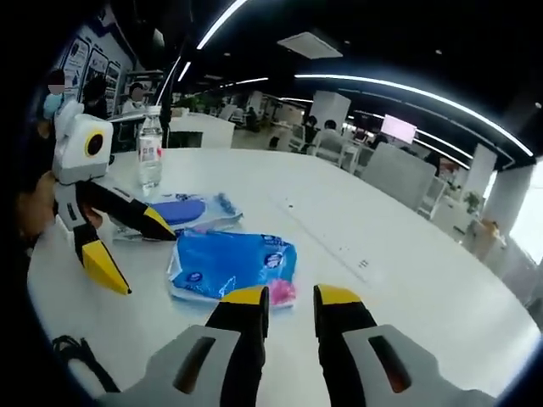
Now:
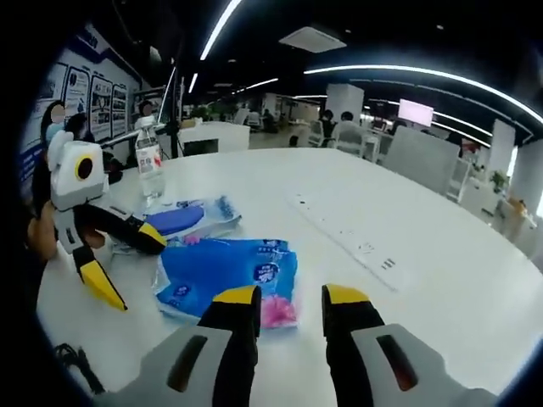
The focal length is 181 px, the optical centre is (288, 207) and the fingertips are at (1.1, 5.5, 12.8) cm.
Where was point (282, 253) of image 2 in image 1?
[285, 245]
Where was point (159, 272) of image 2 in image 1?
[173, 259]
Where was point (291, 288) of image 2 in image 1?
[292, 273]
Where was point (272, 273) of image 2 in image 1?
[278, 261]
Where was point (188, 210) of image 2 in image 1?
[189, 203]
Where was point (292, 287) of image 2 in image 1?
[293, 272]
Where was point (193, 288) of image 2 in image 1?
[206, 275]
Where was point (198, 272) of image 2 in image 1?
[210, 261]
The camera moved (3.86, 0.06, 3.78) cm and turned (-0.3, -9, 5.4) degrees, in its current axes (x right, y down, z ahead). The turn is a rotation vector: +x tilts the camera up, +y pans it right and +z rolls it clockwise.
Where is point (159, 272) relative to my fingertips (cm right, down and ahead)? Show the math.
In image 1: (173, 259)
Lens distortion: too large to triangulate
Depth by eye ≈ 13.3 cm
Right of the camera ≈ -12.5 cm
Down from the camera ≈ 6.3 cm
From the fingertips = (right, down, depth) − fingertips = (-12.5, 6.3, 13.3) − (1.1, 5.5, 12.8) = (-13.6, 0.8, 0.5) cm
If I closed now, would that point be between the fingertips? no
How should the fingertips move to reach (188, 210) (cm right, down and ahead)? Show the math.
In image 1: (189, 203)
Lens distortion: large, but it mostly cancels out here
With the camera's turn undone = (189, 203) rotated by (0.3, 9, -5.4) degrees = (223, 210)
Parallax in x = 223 − 188 = 35 px
Pixels from centre = 223 − 288 = -65 px
Depth = (focal length × move right − pixels from centre × move ahead) / parallax = (181 × 3.86 − (-65) × 3.78) / 35 = (698.66 − (-245.7)) / 35 = 944.36 / 35 = 27.0 cm
Right of the camera ≈ -16.7 cm
Down from the camera ≈ 0.5 cm
From the fingertips = (right, down, depth) − fingertips = (-16.7, 0.5, 27.0) − (1.1, 5.5, 12.8) = (-17.8, -5.0, 14.2) cm
If I closed now, would that point be between the fingertips? no
